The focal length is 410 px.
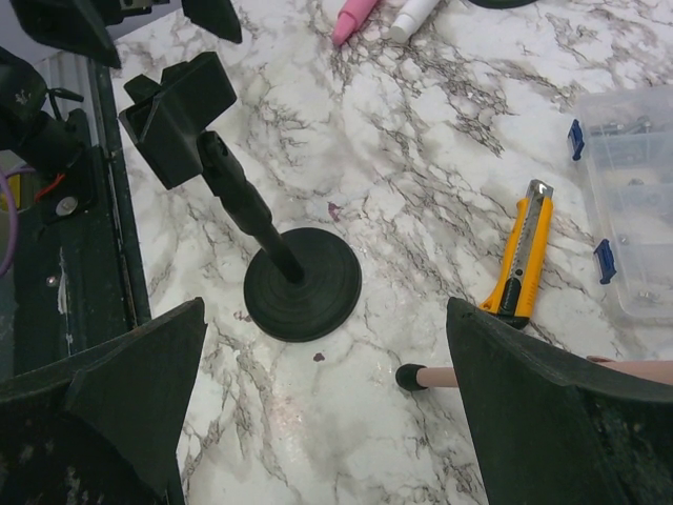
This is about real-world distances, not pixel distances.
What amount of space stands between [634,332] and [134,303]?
0.446m

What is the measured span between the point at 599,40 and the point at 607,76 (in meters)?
0.056

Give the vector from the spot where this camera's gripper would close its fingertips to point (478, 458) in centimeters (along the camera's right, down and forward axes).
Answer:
(4.6, 3.9, -3.2)

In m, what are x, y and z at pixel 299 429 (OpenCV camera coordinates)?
(-0.032, 0.137, 0.324)

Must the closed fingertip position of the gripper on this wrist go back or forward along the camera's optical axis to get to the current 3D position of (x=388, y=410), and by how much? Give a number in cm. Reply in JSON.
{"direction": "forward", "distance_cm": 16.6}

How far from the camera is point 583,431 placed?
0.065 metres

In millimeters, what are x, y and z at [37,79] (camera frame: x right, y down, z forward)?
(-343, -200, 462)

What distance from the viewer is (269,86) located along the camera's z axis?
0.529 meters

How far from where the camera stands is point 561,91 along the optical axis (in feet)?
1.381

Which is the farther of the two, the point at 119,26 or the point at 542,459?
the point at 119,26

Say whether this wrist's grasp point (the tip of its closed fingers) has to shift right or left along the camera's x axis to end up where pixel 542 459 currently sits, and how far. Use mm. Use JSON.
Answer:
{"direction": "right", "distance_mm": 45}

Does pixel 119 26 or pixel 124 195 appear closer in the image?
pixel 124 195

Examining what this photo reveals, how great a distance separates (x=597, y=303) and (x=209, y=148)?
0.302 metres

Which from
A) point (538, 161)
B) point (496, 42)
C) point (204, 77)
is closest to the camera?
point (204, 77)

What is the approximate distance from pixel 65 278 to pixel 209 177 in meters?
0.327

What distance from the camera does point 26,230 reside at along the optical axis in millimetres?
503

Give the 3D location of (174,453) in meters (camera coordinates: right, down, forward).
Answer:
(-0.050, 0.059, 0.122)

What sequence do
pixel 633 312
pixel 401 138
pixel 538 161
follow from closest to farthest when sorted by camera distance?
pixel 633 312, pixel 538 161, pixel 401 138

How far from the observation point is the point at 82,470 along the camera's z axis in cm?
7.9

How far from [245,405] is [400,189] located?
0.244 meters

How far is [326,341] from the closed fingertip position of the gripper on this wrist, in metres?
0.211

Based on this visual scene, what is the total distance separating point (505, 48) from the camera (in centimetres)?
46.6

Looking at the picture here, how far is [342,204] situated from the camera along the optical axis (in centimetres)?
41.6

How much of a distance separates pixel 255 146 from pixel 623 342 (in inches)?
16.02

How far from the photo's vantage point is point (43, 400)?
70 millimetres

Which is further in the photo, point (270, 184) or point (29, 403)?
point (270, 184)

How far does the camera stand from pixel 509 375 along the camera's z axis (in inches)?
3.70
